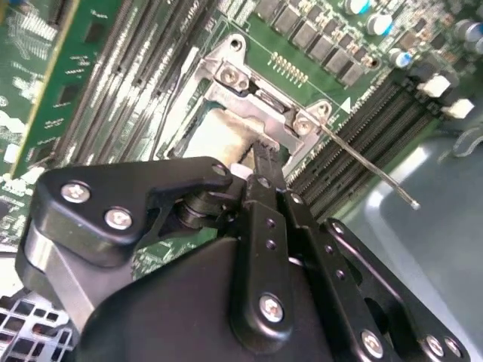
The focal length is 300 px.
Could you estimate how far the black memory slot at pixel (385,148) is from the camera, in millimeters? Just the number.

171

